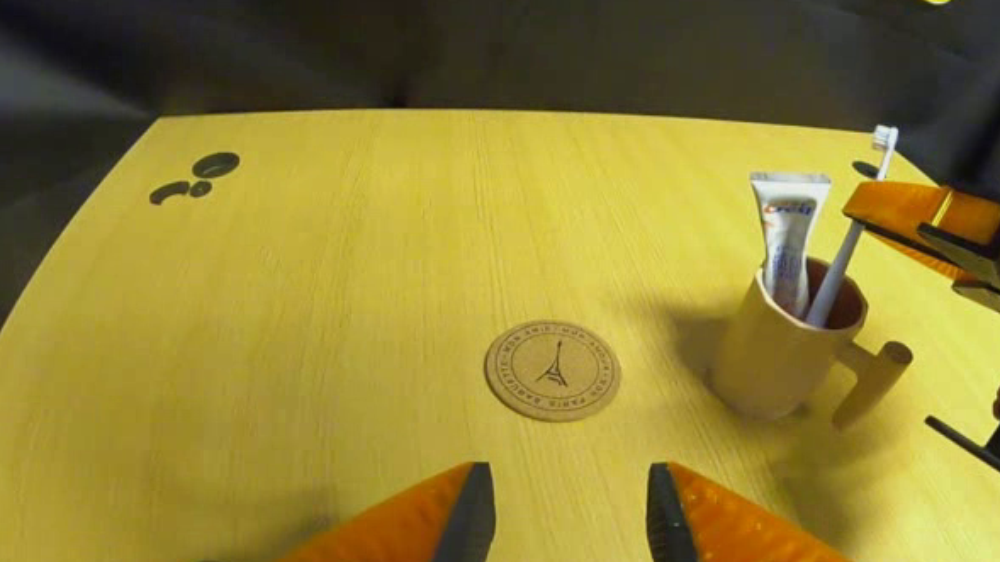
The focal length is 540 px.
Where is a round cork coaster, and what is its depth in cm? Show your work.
Pixel: (550, 360)
Edge pixels: (486, 370), (618, 370)
Apparent span = 618 − 486 = 132 px
True span ≈ 9.1 cm
Distance from the camera = focal length × true span ÷ apparent span = 540 × 9.1 ÷ 132 = 37.2 cm
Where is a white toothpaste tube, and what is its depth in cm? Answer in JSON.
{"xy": [792, 191], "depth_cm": 30.8}
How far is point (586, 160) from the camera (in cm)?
60.9
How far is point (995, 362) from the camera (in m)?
0.424
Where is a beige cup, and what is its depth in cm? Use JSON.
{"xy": [776, 352], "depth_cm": 32.1}
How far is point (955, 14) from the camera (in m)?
0.628
